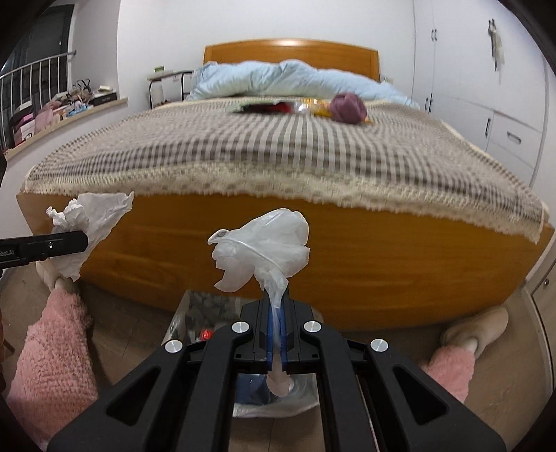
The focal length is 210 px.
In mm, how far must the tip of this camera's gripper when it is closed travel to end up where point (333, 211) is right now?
136

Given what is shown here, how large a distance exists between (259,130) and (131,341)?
0.614 metres

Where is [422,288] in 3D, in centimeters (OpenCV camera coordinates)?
(26.4, 10.5, 31.3)

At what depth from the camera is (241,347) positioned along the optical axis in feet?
0.233

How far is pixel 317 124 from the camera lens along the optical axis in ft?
0.955

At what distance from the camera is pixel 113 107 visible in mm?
1226

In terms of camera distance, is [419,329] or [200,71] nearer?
[419,329]

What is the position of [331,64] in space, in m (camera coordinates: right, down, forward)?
(0.531, -1.607, 1.555)

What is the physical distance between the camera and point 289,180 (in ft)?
0.729

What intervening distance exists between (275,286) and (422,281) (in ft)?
1.065

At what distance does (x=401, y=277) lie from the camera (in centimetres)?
29.7

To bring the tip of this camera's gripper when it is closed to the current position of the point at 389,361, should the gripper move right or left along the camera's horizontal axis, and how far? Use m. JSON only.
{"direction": "right", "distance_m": 0.037}

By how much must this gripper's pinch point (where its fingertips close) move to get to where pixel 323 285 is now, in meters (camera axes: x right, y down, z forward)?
(0.071, 0.048, 0.191)

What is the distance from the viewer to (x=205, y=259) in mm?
312

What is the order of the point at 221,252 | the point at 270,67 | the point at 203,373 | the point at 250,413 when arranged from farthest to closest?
1. the point at 270,67
2. the point at 250,413
3. the point at 221,252
4. the point at 203,373

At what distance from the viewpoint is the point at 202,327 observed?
0.395 meters

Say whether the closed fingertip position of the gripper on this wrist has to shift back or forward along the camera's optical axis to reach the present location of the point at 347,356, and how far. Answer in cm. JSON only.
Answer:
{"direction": "back", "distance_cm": 6.8}

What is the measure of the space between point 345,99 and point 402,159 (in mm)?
236

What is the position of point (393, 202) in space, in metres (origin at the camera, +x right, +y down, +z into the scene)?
(0.131, -0.032, 0.215)

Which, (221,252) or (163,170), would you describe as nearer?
(221,252)

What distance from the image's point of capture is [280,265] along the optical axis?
0.112 m

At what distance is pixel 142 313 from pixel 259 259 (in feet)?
1.996

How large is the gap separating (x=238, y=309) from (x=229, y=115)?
34.6 centimetres

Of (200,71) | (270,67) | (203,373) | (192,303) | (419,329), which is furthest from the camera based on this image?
(200,71)

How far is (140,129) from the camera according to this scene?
1.098 ft

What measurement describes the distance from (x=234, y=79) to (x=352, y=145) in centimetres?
123.4

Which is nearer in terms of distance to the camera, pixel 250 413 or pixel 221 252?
pixel 221 252
